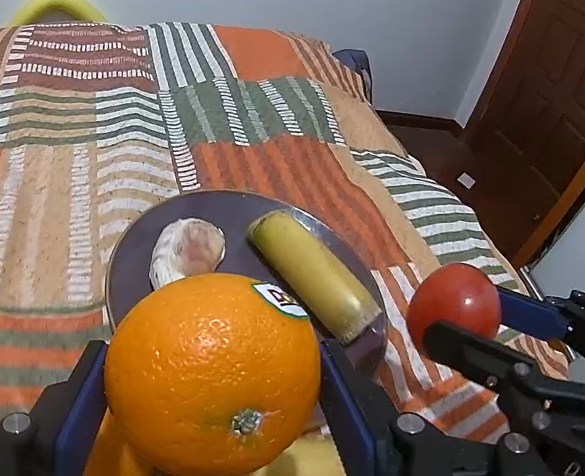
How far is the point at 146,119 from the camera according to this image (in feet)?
1.236

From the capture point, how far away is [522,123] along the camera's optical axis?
5.713 ft

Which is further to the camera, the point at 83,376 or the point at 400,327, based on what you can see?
the point at 400,327

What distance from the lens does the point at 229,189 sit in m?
0.315

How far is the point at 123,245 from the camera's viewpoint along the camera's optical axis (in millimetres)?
235

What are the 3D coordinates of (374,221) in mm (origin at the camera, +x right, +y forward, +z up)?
(79, 366, 15)

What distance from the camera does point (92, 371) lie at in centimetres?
8.6

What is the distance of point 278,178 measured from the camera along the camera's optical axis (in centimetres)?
37.0

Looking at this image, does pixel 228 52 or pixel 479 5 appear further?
pixel 479 5

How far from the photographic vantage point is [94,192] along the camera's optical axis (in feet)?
0.951

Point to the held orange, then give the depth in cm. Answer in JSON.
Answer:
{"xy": [211, 377], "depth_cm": 8.2}

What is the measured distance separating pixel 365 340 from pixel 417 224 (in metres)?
0.171

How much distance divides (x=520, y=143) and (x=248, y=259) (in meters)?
2.040

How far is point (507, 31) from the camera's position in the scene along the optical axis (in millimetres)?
1638

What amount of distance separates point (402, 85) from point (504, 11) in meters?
0.808

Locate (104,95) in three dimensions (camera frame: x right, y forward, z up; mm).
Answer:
(-211, 388, 170)

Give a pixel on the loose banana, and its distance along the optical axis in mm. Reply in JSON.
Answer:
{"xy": [292, 471], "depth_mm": 168}

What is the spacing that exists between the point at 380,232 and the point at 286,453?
0.233m
